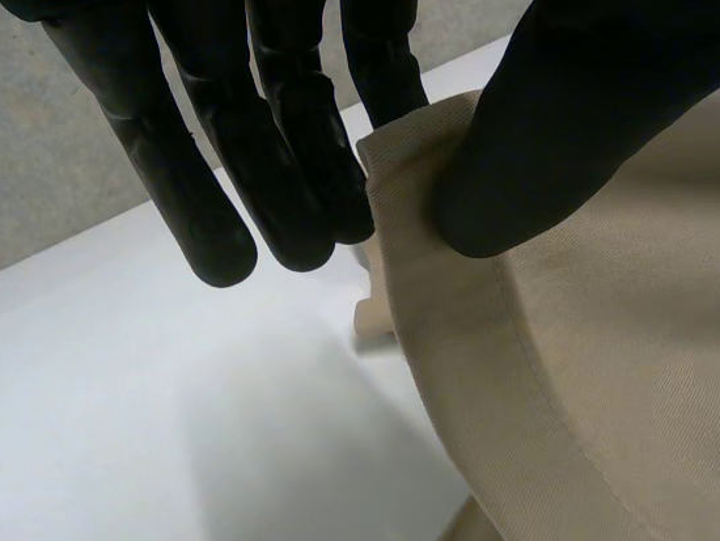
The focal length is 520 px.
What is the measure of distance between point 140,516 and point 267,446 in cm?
6.4

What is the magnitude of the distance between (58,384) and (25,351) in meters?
0.087

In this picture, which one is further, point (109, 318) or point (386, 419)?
point (109, 318)

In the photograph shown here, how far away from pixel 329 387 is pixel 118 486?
114 mm

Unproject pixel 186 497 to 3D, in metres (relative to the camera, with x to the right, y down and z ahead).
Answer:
(-0.079, 0.103, 0.232)

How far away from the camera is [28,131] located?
595 millimetres

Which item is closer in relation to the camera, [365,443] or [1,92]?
[365,443]

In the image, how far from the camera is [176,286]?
0.414 m

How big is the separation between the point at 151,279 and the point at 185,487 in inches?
9.76

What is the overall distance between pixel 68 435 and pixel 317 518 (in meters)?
0.178

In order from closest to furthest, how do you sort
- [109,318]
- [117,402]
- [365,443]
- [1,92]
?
1. [365,443]
2. [117,402]
3. [109,318]
4. [1,92]

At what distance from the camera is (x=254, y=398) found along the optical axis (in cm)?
27.4

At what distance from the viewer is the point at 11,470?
285mm

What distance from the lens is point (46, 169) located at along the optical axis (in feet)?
2.024

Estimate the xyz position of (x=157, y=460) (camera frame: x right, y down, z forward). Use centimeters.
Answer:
(-10.2, 9.6, 25.6)

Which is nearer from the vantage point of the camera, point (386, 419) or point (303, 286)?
point (386, 419)

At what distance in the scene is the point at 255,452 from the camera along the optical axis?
0.242 metres

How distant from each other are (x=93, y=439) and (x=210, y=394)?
7.0 centimetres

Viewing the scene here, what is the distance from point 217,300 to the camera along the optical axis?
0.374m

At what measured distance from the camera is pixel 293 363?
289 millimetres

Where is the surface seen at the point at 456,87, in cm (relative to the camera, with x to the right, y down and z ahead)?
(13.0, -24.8, 69.7)

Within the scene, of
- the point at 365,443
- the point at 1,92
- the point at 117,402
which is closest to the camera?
the point at 365,443

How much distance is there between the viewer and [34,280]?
549 mm
